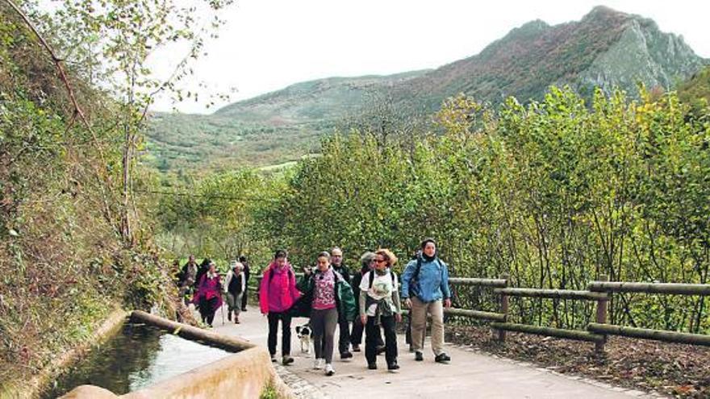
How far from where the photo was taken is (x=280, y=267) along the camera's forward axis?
11.8m

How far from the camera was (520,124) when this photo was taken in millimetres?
13234

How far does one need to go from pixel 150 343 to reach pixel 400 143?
23718 millimetres

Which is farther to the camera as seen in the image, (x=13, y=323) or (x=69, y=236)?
(x=69, y=236)

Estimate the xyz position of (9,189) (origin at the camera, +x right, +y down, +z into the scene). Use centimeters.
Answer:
(-329, -10, 732)

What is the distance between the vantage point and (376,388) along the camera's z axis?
9.58 meters

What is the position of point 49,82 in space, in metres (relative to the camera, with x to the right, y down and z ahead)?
(-5.18, -1.98, 13.02)

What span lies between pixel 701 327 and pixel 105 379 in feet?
28.3

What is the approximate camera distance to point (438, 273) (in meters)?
11.5

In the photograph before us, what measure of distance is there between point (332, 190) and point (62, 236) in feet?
67.9

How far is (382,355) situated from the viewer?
12.8m

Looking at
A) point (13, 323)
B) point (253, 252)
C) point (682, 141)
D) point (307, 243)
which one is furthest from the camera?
point (253, 252)

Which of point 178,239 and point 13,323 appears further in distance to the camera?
point 178,239

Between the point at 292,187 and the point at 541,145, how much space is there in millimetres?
21258

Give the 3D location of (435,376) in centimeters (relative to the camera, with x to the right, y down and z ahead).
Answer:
(107, 238, 1028)

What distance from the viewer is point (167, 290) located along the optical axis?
565 inches

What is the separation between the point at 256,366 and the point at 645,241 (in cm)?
724

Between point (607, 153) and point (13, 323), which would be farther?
point (607, 153)

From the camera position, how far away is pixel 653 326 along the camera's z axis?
39.6 ft

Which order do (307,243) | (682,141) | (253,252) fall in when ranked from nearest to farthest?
1. (682,141)
2. (307,243)
3. (253,252)

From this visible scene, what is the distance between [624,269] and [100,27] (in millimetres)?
10460

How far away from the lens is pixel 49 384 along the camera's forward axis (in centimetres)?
702

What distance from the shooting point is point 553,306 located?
13102mm
